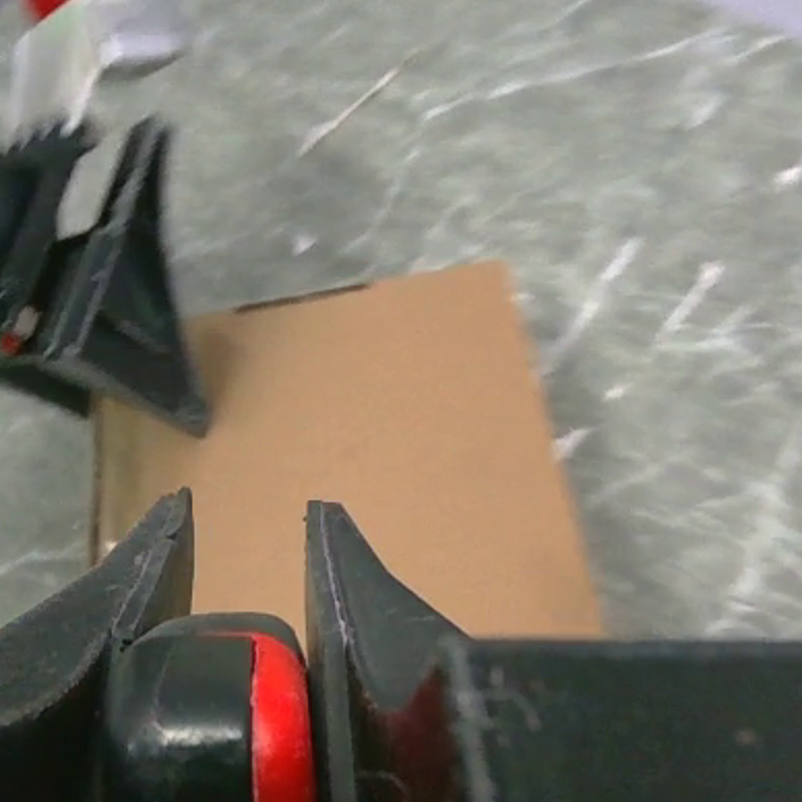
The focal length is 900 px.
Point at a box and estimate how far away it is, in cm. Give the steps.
Position in the image: (368, 381)
Edges: (94, 529), (550, 447)
Apparent span = √((550 - 94)² + (529 - 447)²) = 463 px
True span ≈ 18.3 cm
Distance = focal length × true span / apparent span = 900 × 18.3 / 463 = 35.6 cm
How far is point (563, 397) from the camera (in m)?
0.420
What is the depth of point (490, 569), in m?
0.325
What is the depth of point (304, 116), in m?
0.532
